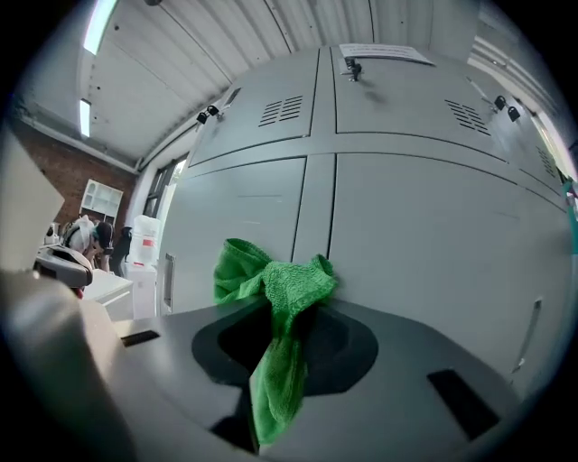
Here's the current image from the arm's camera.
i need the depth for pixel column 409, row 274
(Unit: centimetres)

8.4 cm

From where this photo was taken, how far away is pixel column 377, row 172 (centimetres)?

10.8 cm

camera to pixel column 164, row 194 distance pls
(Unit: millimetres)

2002 mm

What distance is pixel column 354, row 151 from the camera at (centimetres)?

12.0 cm

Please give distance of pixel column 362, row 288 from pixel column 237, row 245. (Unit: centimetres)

11.3 cm

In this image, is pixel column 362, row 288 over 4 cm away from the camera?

yes

